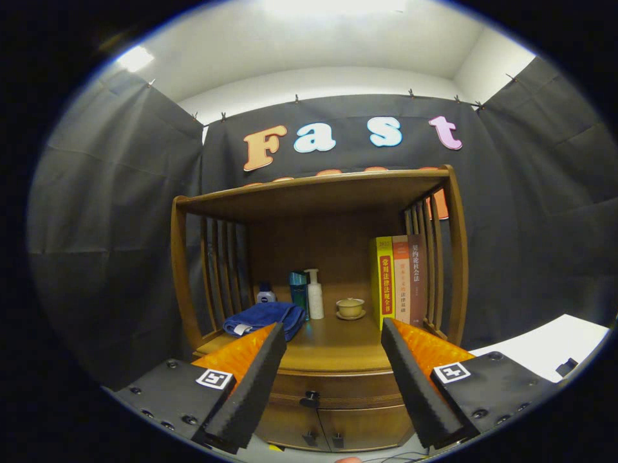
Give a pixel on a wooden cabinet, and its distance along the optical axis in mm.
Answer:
[326, 359], 382 mm

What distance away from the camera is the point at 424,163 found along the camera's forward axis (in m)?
1.10

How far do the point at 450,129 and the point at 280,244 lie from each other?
4.813ft

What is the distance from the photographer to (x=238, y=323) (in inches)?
19.70

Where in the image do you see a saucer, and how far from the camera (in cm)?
[357, 317], 60.5 cm

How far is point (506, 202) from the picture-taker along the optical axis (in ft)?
2.99

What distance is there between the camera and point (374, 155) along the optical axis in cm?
117.5

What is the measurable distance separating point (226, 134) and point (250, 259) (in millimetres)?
1240

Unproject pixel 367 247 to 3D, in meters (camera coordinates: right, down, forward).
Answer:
(0.198, 0.061, 0.699)

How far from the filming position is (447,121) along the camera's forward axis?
3.625 ft

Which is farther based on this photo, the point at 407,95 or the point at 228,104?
the point at 228,104

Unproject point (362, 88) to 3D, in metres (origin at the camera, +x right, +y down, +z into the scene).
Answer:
(0.393, -1.364, 1.306)

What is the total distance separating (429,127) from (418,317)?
1.41 metres

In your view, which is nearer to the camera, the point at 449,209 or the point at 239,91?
the point at 449,209

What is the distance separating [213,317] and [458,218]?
0.65 metres

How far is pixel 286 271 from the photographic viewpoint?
0.74m

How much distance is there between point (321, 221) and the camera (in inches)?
29.34

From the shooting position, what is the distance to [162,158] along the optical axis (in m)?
0.95

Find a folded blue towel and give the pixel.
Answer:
(265,319)

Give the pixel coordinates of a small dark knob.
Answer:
[311, 399]
